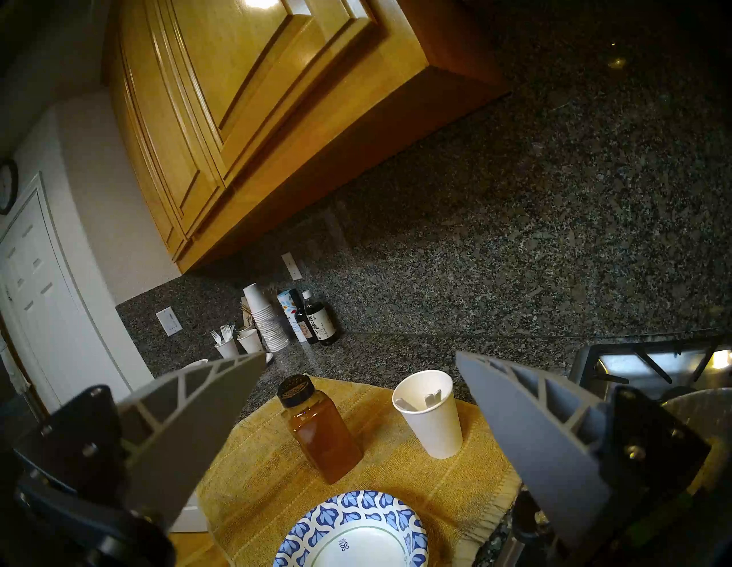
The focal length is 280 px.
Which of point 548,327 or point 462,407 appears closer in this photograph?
point 462,407

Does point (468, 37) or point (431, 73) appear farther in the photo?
point (468, 37)

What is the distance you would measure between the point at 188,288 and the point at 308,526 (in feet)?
3.88

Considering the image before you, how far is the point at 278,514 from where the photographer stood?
0.38 m

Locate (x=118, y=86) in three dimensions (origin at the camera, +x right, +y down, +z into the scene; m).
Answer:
(-0.943, -0.756, 0.823)

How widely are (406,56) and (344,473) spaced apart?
1.799 ft

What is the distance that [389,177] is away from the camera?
61.6 cm

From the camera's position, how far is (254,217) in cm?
61.5

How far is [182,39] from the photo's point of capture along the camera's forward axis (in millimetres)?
396

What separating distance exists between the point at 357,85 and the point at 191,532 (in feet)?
7.29

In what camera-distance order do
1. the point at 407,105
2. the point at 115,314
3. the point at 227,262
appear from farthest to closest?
the point at 227,262
the point at 115,314
the point at 407,105

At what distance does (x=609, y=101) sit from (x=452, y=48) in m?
0.26

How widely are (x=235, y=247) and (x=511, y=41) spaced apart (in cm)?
102.8

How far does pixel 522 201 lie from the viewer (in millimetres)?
459

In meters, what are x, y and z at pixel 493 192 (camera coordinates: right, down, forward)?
(0.240, -0.161, 0.486)

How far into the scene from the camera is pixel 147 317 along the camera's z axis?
3.556ft

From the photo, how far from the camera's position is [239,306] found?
133.9cm

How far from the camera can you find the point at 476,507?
0.29 metres

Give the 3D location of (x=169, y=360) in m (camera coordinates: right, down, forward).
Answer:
(-0.834, 0.345, 1.121)

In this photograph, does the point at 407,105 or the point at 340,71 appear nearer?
the point at 340,71

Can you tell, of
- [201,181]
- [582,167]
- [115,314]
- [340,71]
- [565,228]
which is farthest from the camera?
[115,314]

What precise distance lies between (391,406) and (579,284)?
0.41 m

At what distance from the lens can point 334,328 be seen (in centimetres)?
99.9
